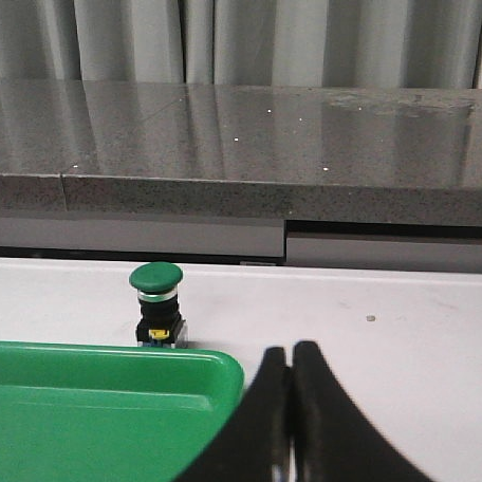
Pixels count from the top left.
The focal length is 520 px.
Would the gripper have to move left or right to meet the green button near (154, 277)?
It's left for the green button near (154, 277).
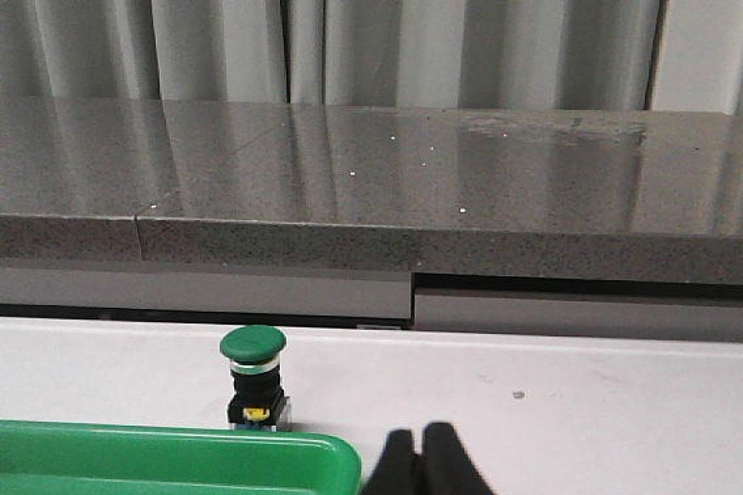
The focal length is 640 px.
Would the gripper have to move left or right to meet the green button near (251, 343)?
It's left for the green button near (251, 343).
